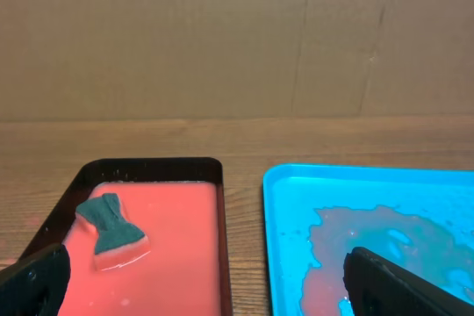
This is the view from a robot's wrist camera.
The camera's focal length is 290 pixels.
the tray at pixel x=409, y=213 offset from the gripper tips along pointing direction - 0.207 m
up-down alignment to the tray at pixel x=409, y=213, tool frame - 0.138 m down
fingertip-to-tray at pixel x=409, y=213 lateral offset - 0.244 m right
